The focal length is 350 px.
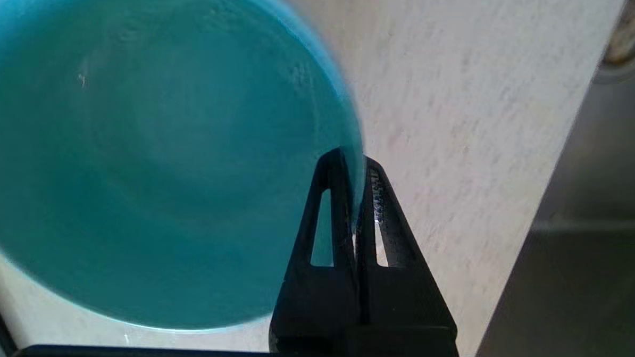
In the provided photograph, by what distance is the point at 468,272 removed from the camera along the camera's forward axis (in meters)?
0.21

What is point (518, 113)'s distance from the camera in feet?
0.54

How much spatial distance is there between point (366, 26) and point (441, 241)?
4.78 inches

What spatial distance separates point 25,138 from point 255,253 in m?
0.10

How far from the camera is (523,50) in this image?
5.90 inches

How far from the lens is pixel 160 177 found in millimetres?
156

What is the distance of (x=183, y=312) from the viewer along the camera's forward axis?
0.15 metres

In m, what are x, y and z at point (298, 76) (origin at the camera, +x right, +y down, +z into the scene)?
(-0.008, -0.041, 0.137)

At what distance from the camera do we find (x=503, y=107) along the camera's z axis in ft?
0.53

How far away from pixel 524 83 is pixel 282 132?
4.42 inches

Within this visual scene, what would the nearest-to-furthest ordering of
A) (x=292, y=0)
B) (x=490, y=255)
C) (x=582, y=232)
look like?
(x=292, y=0)
(x=490, y=255)
(x=582, y=232)

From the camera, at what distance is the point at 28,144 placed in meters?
0.13

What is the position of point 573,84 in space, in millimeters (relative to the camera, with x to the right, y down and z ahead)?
(121, -44, 163)

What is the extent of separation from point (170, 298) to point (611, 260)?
62.2 cm

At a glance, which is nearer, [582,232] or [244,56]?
[244,56]

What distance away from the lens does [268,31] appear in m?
0.13

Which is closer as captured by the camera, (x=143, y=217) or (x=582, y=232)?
(x=143, y=217)

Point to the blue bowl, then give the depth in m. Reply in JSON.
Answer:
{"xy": [146, 152], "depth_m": 0.149}
